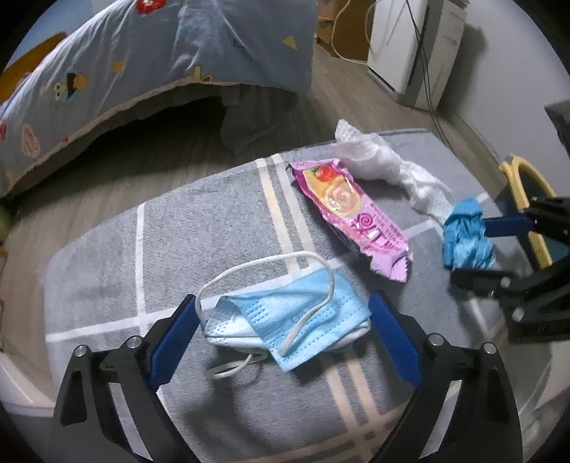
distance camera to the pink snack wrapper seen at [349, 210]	15 cm
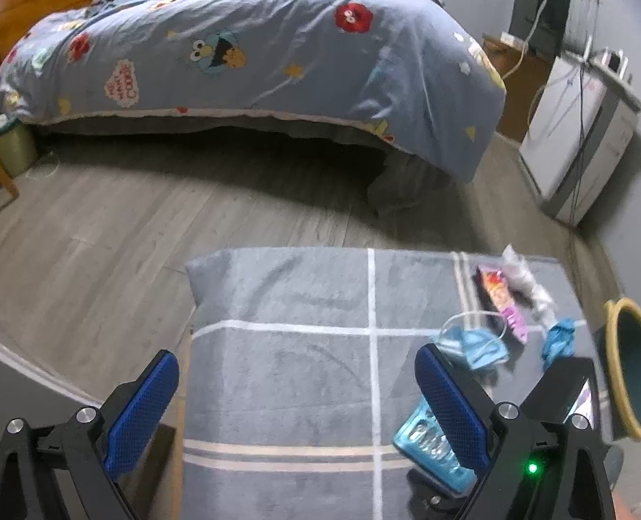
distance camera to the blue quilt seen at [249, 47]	52 cm
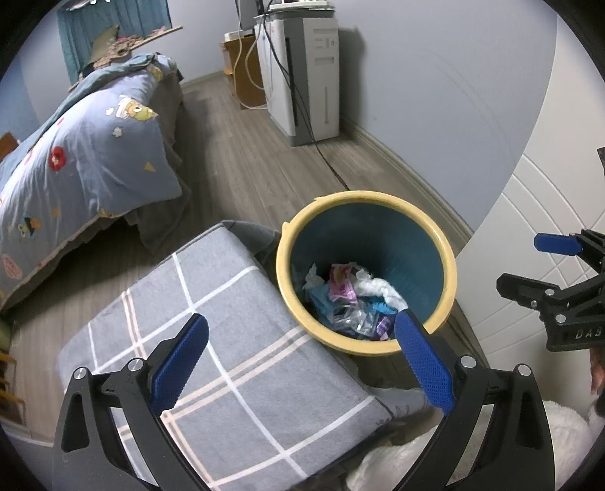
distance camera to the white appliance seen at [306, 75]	69 cm
